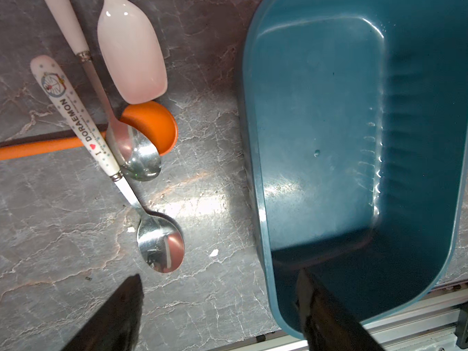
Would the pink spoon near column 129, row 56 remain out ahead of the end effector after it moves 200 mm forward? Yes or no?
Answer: no
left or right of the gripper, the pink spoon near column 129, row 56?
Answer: Should be left.
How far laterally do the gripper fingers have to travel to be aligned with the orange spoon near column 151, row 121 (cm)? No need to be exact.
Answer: Estimate: 5 cm left.
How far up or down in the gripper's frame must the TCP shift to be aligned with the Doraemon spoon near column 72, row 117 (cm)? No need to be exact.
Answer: You'd move 4 cm up.
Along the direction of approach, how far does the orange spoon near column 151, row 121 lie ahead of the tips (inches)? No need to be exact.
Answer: 4 in.
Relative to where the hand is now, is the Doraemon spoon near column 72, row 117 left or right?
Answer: Confirmed: left.
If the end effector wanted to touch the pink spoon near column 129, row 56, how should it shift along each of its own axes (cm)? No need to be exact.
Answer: Move the gripper 6 cm left, 7 cm up and 10 cm forward.
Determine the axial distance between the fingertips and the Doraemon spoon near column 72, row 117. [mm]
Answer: Roughly 81 mm.
